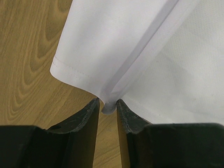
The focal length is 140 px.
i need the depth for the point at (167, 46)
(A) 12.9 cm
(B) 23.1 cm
A
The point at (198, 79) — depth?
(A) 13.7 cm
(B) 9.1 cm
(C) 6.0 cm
A
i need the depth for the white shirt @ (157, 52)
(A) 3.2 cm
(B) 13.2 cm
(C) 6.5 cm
B
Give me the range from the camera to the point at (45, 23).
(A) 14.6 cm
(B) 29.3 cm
A
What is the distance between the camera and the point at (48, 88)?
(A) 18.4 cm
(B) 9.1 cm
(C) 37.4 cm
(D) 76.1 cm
A
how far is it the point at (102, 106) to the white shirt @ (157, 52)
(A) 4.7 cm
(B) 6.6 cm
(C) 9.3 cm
C
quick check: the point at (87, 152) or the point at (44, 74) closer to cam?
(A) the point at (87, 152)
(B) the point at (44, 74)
A
